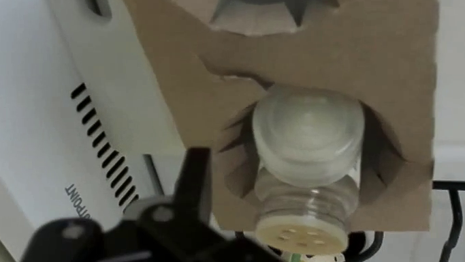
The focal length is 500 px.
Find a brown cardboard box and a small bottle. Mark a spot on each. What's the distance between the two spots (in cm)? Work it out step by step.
Brown cardboard box: pixel (226, 46), depth ≈ 18.1 cm
Small bottle: pixel (308, 120), depth ≈ 19.9 cm
Offset across the image ≈ 4.1 cm
Depth offset = 19.9 − 18.1 = 1.8 cm
Distance = √(offset across the image² + depth offset²) = √(4.1² + 1.8²) = 4.5 cm
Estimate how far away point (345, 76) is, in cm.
18.5
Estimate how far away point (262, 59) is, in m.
0.183
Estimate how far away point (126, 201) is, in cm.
39.5
